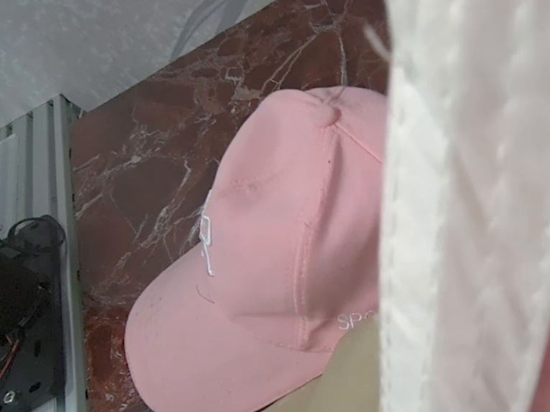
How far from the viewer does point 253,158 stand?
317 mm

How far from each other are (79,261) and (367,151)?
35.3cm

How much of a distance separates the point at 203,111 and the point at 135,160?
0.087 m

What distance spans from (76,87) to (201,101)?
0.231 m

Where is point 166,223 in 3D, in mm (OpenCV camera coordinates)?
(-97, 18, 497)

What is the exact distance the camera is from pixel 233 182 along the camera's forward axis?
1.026ft

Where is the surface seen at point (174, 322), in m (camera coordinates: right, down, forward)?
(-0.067, 0.078, 0.362)

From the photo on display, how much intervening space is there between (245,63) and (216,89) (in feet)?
0.144

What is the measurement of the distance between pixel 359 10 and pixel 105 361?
16.33 inches

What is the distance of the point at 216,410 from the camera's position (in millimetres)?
336

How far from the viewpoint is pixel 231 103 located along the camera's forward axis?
0.561 meters

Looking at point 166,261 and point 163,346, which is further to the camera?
point 166,261

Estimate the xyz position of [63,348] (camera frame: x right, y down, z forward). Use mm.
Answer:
(-173, 117, 457)

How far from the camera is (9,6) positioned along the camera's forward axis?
0.667 m

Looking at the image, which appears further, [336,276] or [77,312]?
[77,312]

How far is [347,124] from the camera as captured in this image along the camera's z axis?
0.930ft

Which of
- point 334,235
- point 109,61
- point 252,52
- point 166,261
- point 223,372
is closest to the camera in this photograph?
point 334,235

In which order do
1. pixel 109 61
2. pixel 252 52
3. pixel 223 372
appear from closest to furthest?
pixel 223 372 < pixel 252 52 < pixel 109 61

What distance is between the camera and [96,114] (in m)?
0.672

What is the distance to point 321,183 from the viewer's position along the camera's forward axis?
26.8cm

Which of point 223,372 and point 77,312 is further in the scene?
point 77,312

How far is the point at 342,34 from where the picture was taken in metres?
0.543

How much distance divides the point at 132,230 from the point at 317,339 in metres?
0.272
